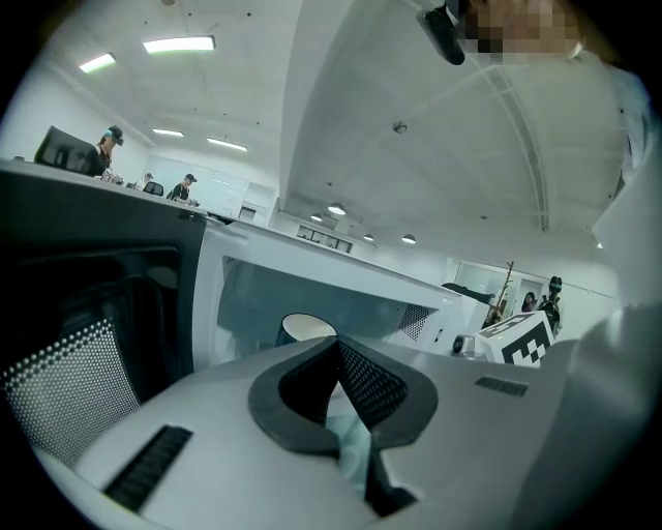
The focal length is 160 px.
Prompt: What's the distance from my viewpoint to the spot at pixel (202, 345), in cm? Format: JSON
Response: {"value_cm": 11.9}

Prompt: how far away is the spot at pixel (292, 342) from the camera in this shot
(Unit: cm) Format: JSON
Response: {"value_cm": 16.1}

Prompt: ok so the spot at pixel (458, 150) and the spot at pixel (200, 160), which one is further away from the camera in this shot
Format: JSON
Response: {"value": "spot at pixel (200, 160)"}

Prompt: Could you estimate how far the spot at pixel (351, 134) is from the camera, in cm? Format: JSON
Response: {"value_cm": 242.4}

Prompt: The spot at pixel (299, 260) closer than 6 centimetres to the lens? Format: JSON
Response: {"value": false}

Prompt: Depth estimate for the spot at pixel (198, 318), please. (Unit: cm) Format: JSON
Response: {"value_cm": 11.2}

